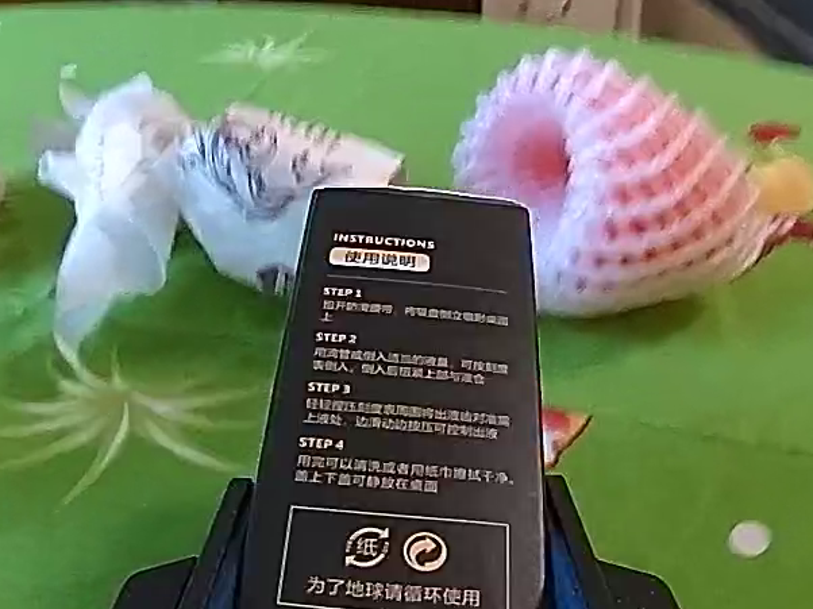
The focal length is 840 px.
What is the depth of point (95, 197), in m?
0.22
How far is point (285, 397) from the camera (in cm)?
11.4
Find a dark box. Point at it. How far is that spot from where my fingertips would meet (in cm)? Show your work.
Where the fingertips would meet: at (402, 530), depth ≈ 12.9 cm
Dark box: at (392, 575), depth ≈ 9.7 cm
Ahead = object depth - fingertip depth = 9.7 - 12.9 = -3.2 cm
Right of the fingertips ≈ -0.2 cm
Down from the fingertips ≈ -0.3 cm
Straight-line distance = √(ahead² + right² + down²) = √((-3.2)² + (-0.2)² + (-0.3)²) = 3.2 cm
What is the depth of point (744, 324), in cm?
24.1
